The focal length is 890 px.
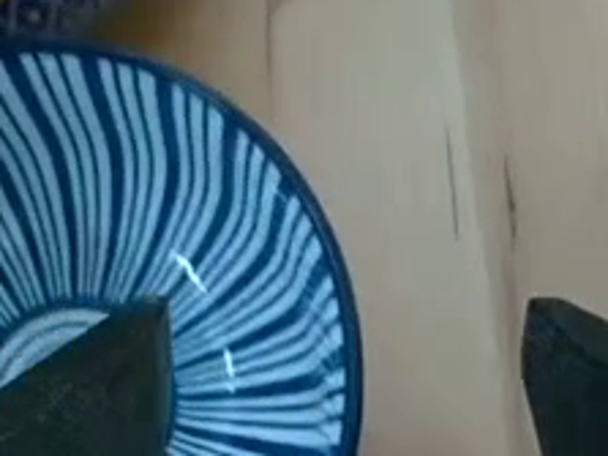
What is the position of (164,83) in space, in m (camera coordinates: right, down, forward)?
(-0.026, -0.027, 0.162)

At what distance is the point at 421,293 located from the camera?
201 millimetres

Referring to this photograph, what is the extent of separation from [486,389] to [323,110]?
75mm

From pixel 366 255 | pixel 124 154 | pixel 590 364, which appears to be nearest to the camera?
pixel 590 364

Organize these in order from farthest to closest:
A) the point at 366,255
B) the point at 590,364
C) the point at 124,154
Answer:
1. the point at 366,255
2. the point at 124,154
3. the point at 590,364

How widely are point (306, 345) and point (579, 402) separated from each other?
0.243 ft

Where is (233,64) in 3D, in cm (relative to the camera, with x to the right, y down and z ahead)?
(-1.8, -4.1, 22.1)

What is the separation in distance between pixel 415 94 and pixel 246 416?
0.090m

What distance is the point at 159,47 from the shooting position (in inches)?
8.78

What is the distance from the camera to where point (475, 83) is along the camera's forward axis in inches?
8.50

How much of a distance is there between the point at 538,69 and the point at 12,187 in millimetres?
126

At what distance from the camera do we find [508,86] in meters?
0.215

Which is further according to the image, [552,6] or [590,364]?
[552,6]

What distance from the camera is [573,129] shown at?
0.211m

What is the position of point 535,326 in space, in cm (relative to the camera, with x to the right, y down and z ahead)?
(2.7, 1.1, 10.5)

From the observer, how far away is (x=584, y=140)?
210 mm

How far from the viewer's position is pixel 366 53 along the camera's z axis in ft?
0.721

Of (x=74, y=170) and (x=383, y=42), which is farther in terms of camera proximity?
(x=383, y=42)

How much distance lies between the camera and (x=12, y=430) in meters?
0.071

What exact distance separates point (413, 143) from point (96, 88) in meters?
0.080

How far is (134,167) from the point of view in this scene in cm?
17.4

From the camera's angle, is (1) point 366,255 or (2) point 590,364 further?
(1) point 366,255
